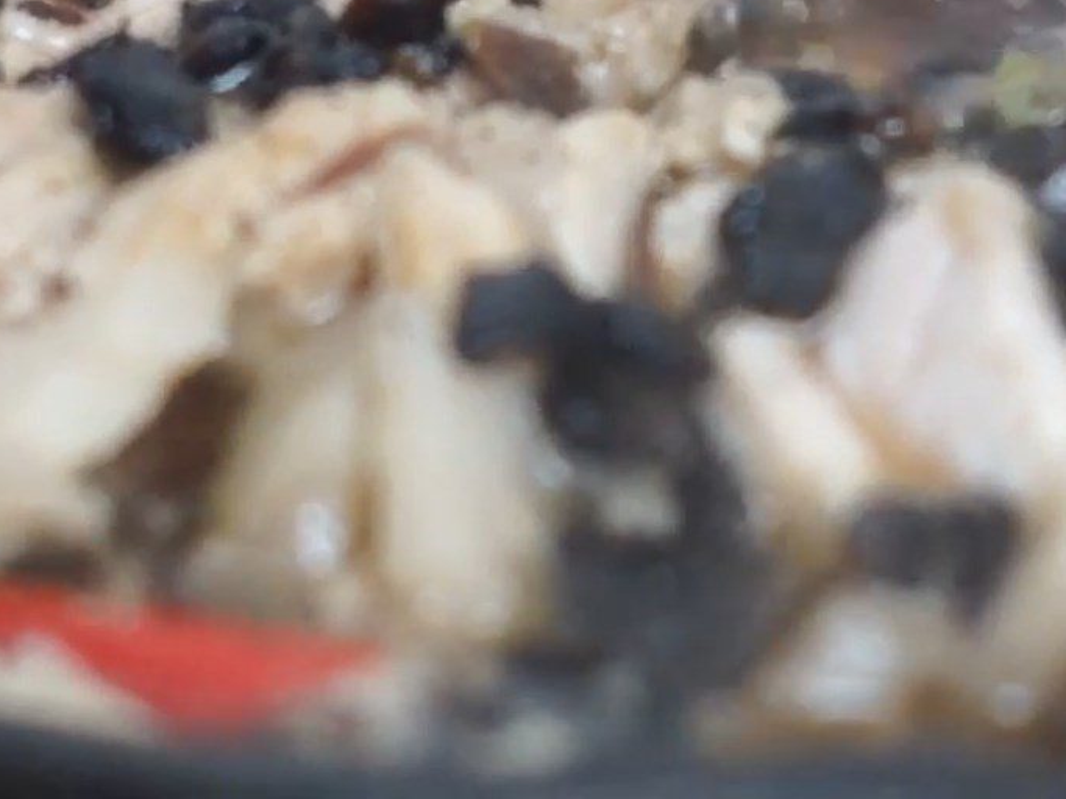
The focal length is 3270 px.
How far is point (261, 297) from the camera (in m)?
0.203
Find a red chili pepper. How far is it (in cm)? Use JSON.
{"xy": [158, 651], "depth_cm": 17.4}
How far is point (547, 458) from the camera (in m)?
0.190
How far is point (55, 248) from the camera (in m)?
0.208
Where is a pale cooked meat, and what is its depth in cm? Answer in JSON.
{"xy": [397, 392], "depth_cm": 19.1}
